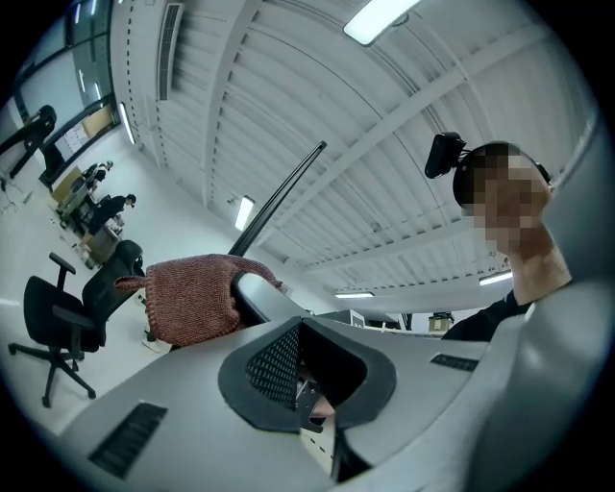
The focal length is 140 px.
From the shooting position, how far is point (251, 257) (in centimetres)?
355.6

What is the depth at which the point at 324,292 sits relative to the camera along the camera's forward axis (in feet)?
14.594

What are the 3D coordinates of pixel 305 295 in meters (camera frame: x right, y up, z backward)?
(0.024, -1.518, -3.977)

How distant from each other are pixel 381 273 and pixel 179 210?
494.7 centimetres

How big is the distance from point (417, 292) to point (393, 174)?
2904 mm

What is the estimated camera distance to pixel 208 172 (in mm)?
2231

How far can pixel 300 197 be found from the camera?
2048 mm

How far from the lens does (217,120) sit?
141.3 cm

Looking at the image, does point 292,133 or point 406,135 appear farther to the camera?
point 292,133

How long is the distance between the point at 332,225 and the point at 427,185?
1451mm

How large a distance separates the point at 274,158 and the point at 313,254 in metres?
2.236

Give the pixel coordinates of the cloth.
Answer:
(188, 299)

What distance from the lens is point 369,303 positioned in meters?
3.950

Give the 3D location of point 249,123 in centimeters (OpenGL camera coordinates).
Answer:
(-66.2, 143.8, -139.8)

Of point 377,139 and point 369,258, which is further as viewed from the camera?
point 369,258

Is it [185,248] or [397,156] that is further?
[185,248]

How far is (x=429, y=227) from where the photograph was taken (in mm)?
1583

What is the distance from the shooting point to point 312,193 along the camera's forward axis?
1.899 metres
